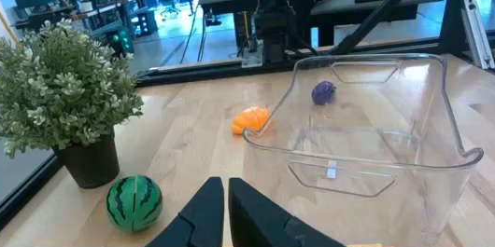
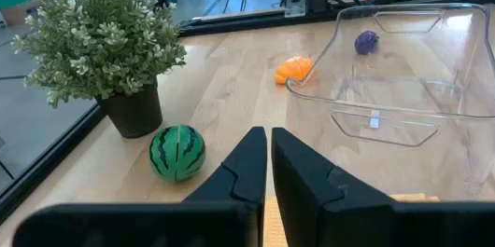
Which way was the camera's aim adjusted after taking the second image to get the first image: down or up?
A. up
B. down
A. up
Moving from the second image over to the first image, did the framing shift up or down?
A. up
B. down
A. up
